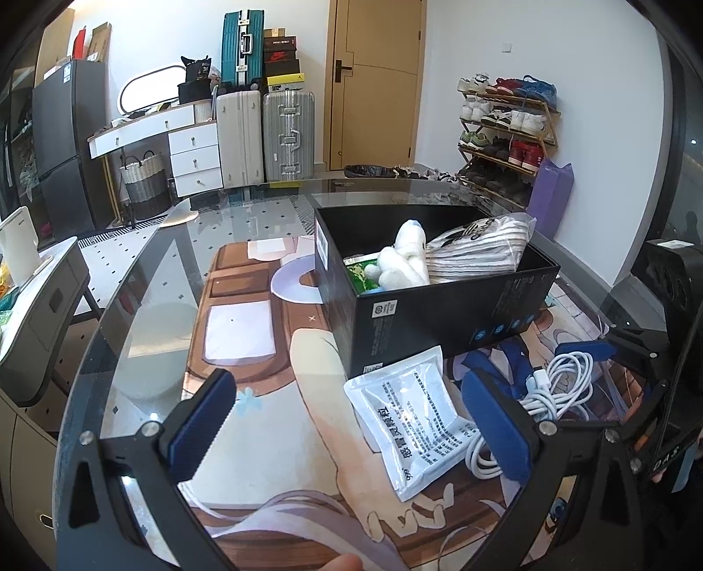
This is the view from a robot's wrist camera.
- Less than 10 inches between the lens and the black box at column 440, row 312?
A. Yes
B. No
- A
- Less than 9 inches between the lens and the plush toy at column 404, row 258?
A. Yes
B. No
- A
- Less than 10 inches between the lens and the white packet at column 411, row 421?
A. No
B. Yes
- B
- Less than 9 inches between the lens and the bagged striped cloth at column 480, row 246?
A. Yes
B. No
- A
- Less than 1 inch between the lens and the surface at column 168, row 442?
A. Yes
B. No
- B
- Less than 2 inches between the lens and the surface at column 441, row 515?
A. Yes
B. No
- B
